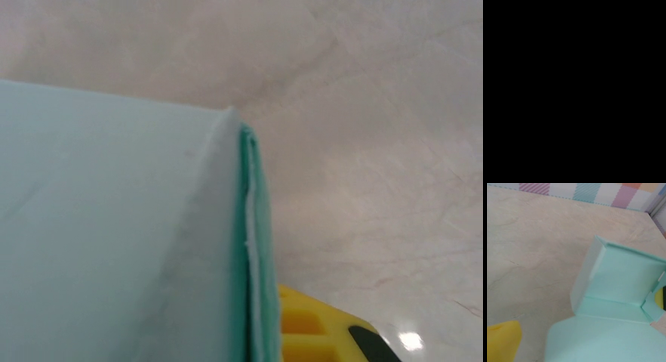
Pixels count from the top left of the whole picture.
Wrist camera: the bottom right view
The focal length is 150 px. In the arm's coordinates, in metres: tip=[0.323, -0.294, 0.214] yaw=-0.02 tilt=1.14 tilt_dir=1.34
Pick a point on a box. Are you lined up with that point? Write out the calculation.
Box: pixel (625, 276)
Spot straight below the gripper: (544, 361)
Error right in the picture ≈ 0.087 m
Error up in the picture ≈ 0.109 m
Picture right, in the arm's axes = (cos(yaw), sin(yaw)) = (cos(-0.02), sin(-0.02)) = (1.000, -0.020)
Picture up, in the arm's axes = (-sin(yaw), cos(yaw)) = (0.020, 1.000)
Move = error right × picture right + error up × picture up = 0.087 × (1.000, -0.020) + 0.109 × (0.020, 1.000) = (0.089, 0.107) m
Target = tip + move = (0.323, -0.294) + (0.089, 0.107) = (0.412, -0.187) m
Distance to move = √(0.089² + 0.107²) = 0.139 m
Lined up (within 0.02 m)? 0.139 ≥ 0.02, so no
